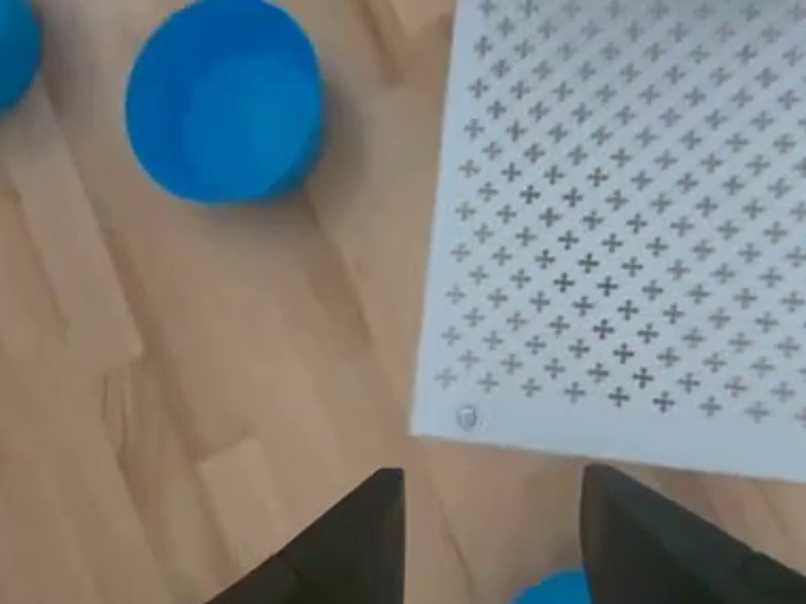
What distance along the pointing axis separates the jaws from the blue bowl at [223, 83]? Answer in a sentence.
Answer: Depth-wise, along the approach, the blue bowl at [223, 83] lies in front of the fingers by 14.4 in.
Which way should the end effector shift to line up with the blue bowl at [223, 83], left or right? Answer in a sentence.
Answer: The blue bowl at [223, 83] lies to the gripper's left.
